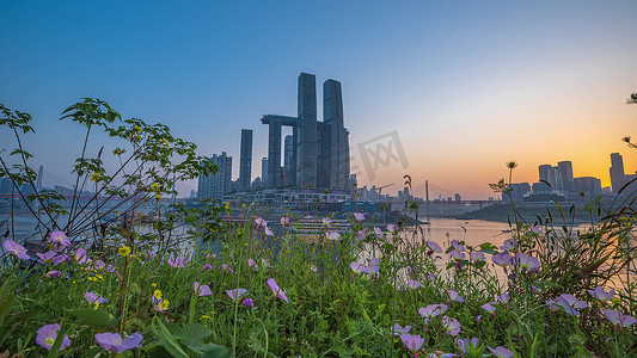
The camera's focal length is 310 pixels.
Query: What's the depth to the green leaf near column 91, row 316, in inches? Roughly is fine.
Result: 14 in, roughly.
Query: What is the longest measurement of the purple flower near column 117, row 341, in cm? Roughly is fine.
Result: close to 5 cm
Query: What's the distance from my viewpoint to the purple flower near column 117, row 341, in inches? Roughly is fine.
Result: About 15 in from the camera.
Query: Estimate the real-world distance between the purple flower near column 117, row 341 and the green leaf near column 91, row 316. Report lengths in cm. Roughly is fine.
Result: About 5 cm apart.
